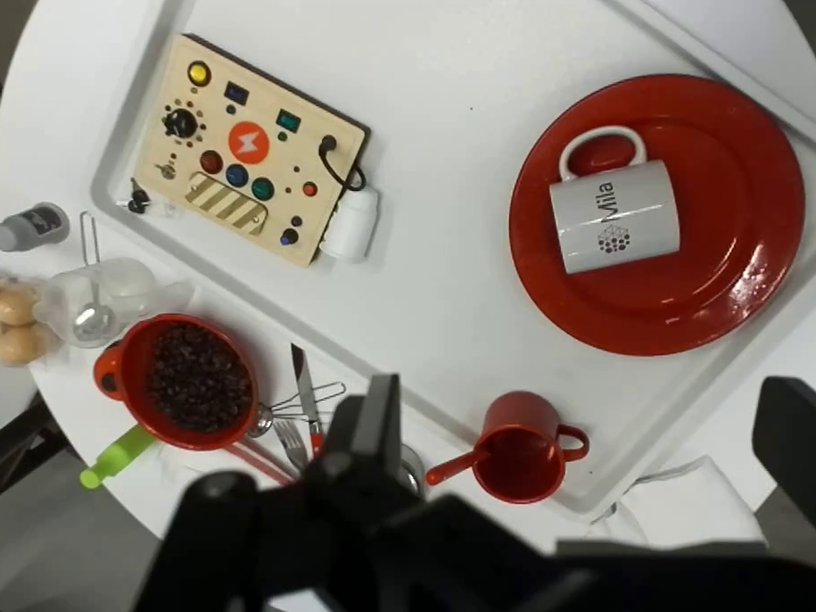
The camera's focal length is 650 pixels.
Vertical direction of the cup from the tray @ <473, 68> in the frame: down
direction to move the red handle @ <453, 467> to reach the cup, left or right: right
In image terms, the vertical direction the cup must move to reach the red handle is down.
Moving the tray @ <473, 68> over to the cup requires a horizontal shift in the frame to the right.
